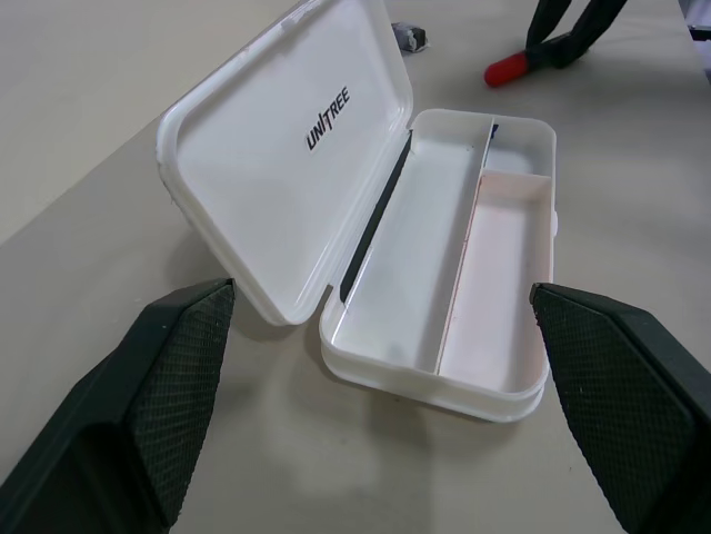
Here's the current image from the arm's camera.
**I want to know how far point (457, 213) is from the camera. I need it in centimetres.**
It's 23.7 cm away.

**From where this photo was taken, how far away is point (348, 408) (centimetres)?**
That's 16.9 cm.

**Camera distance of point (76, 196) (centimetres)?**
30.1 cm, roughly.

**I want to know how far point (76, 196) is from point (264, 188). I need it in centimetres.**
About 22.0 cm apart.

